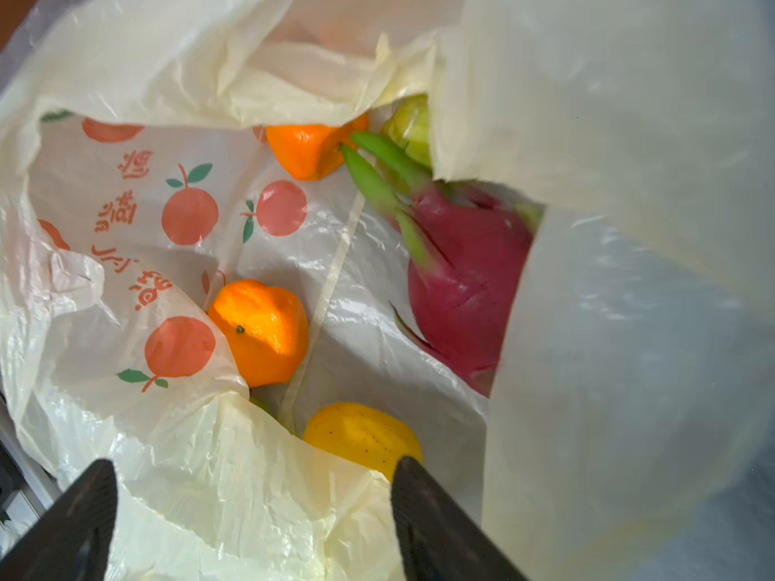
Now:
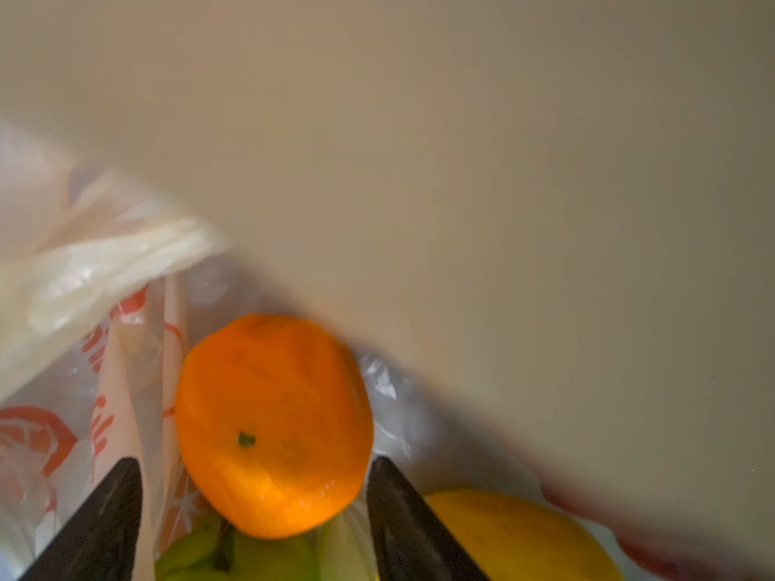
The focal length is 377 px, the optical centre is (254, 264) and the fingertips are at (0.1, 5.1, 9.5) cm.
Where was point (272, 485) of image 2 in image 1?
[250, 354]
